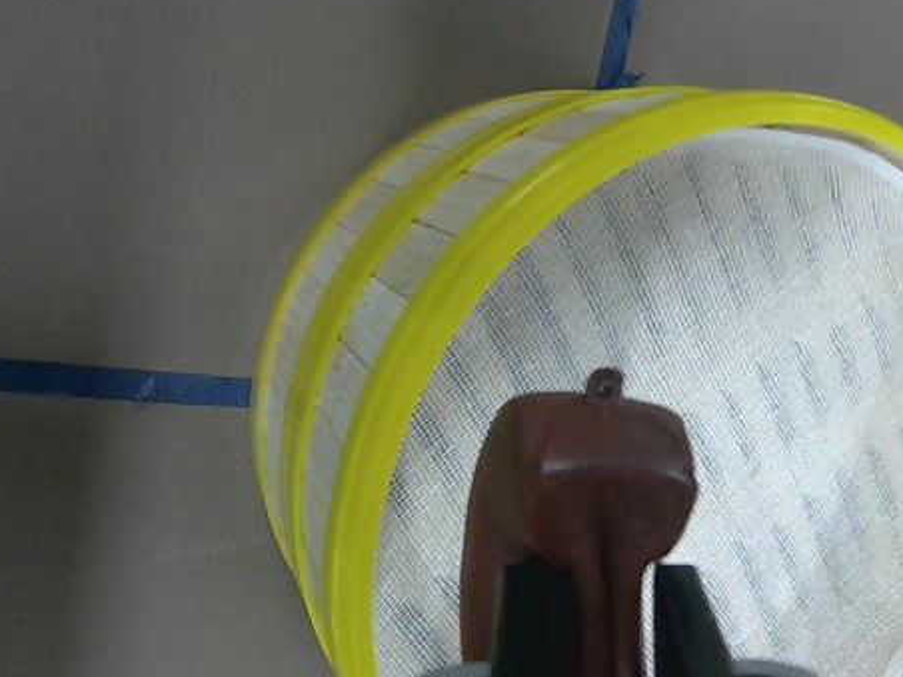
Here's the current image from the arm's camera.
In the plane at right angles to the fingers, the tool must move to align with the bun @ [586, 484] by 3 mm to the left and 29 mm up.
